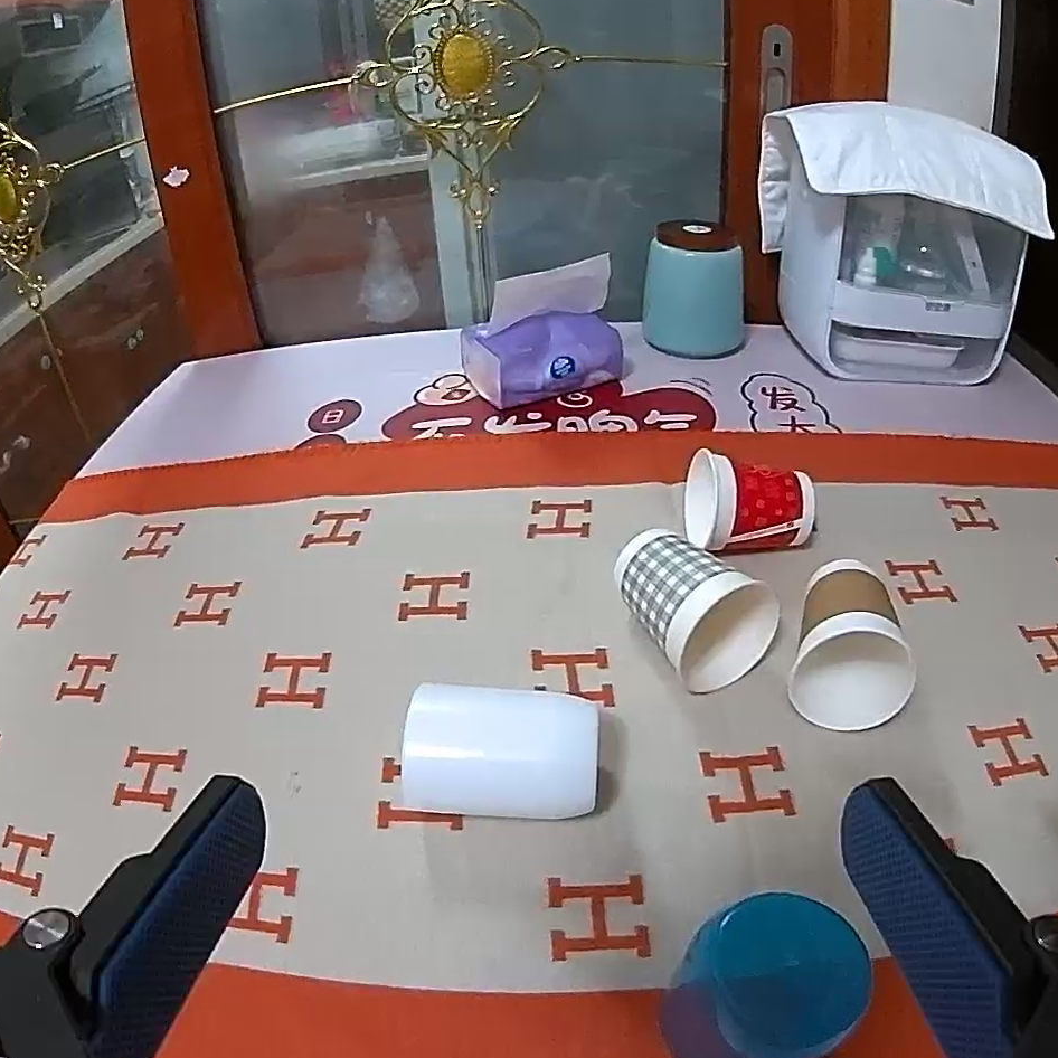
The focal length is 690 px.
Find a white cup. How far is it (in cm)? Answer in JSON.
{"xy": [476, 752], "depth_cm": 31.1}
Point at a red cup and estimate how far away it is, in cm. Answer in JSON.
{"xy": [737, 504], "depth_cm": 43.5}
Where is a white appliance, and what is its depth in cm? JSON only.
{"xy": [898, 217], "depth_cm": 55.6}
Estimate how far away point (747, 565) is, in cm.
46.8
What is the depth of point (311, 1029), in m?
0.259
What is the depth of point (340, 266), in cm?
77.3
